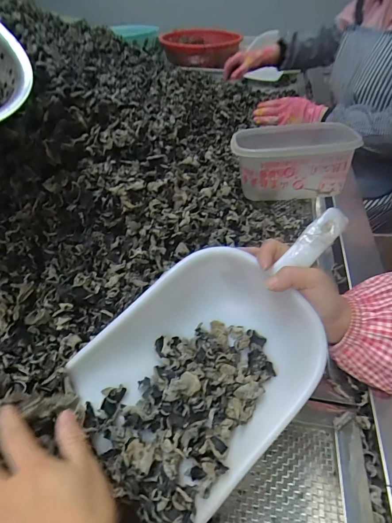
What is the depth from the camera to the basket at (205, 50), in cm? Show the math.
Opposite edges: (159, 43), (239, 48)
Physical size parallel to the image plane ≈ 32.8 cm
Size in the image = √((239 − 159)² + (48 − 43)²) = 80 px
Focal length ≈ 320 px
Depth = focal length × physical size / size in the image = 320 × 32.8 / 80 = 131.2 cm
